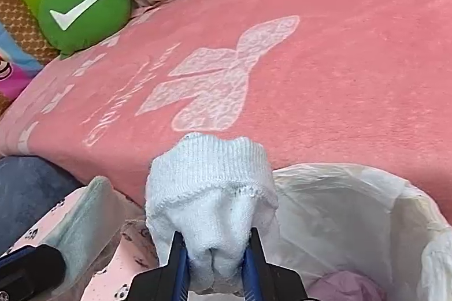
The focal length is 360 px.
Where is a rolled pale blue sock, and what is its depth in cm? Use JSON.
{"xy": [213, 185], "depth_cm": 11.1}
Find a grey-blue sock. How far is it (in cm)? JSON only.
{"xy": [92, 220], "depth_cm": 15.6}
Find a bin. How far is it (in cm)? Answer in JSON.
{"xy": [433, 220], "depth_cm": 23.1}
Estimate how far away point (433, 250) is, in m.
0.219
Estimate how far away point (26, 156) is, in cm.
88.6
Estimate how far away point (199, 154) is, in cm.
12.4
